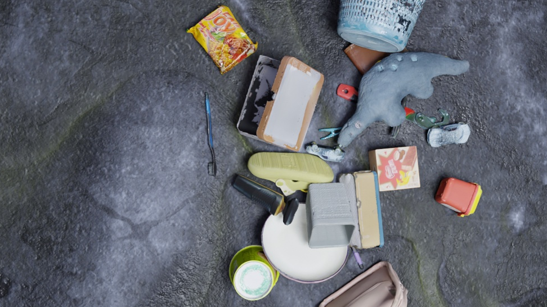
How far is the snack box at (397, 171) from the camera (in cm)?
116.0
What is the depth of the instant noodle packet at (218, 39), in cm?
114.3
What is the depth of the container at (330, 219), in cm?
109.3
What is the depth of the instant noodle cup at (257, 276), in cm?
108.9
